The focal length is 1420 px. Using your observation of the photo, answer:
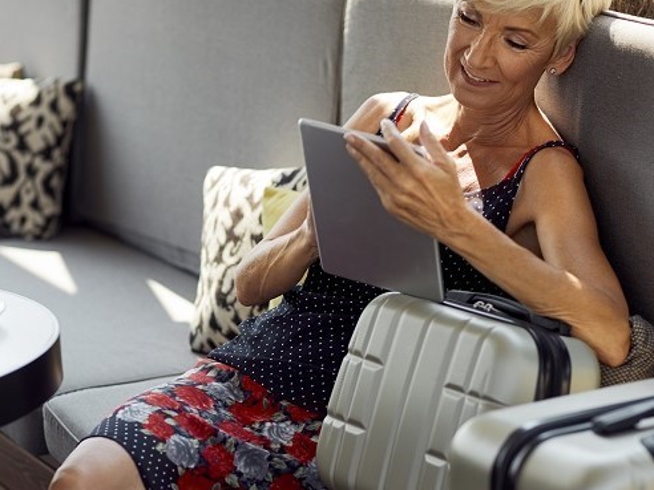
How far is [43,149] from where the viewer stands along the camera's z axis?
11.7 feet

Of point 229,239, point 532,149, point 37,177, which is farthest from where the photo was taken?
point 37,177

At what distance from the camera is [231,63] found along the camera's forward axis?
3167mm

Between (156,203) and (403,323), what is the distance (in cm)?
160

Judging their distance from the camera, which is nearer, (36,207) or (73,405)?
(73,405)

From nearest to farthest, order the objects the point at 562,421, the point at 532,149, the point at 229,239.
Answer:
the point at 562,421 < the point at 532,149 < the point at 229,239

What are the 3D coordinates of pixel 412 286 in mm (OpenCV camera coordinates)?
(120, 58, 1976)

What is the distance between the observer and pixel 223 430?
7.13 feet

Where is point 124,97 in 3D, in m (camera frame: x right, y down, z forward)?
(-0.50, -0.37, 3.53)

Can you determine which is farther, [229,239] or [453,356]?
[229,239]

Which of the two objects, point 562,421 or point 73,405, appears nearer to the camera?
point 562,421

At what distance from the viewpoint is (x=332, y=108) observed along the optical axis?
291cm

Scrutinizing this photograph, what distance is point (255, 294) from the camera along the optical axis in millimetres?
2356

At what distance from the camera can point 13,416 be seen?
6.89 feet

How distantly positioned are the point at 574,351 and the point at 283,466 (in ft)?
1.80

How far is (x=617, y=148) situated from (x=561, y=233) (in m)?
0.18

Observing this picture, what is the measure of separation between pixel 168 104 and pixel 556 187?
57.4 inches

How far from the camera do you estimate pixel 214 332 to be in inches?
109

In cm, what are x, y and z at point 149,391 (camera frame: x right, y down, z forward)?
(-28, 23, 227)

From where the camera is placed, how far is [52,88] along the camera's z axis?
3.60m

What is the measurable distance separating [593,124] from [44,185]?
178 cm

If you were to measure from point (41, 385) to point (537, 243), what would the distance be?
0.78 m

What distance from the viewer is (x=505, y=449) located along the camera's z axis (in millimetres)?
1547
